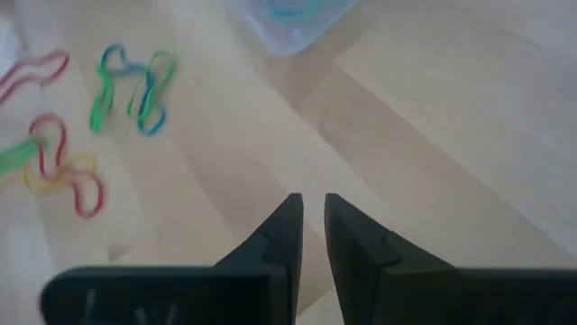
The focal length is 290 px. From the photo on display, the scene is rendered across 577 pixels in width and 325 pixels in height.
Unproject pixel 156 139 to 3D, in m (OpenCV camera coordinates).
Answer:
(-0.113, -0.019, 0.256)

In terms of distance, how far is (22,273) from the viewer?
0.249 meters

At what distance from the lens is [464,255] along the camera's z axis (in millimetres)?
158

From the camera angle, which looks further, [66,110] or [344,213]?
[66,110]

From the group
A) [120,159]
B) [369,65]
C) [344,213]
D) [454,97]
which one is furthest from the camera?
[120,159]

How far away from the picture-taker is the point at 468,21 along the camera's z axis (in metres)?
0.205

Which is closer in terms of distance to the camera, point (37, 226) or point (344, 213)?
point (344, 213)

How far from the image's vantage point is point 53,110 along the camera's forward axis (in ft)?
1.039

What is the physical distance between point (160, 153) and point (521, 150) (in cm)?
25.5

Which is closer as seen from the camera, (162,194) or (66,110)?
(162,194)

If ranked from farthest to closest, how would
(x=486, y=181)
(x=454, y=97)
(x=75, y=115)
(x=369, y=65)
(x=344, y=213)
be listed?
(x=75, y=115), (x=369, y=65), (x=454, y=97), (x=486, y=181), (x=344, y=213)

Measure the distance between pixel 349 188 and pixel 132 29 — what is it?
30.1 cm

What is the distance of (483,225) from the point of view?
0.525 feet

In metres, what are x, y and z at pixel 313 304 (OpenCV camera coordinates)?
(0.016, 0.084, 0.172)

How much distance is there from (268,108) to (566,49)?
0.195m

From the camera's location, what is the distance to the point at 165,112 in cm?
26.4

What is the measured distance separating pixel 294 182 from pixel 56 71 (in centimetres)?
33.2

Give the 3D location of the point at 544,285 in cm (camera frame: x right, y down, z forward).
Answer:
(3.0, 1.4, 3.4)

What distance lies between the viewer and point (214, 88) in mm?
256

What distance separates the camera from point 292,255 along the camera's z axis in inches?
2.47

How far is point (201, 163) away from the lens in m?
0.232

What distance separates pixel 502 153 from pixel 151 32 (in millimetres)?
335

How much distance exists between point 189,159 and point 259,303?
21.7 cm
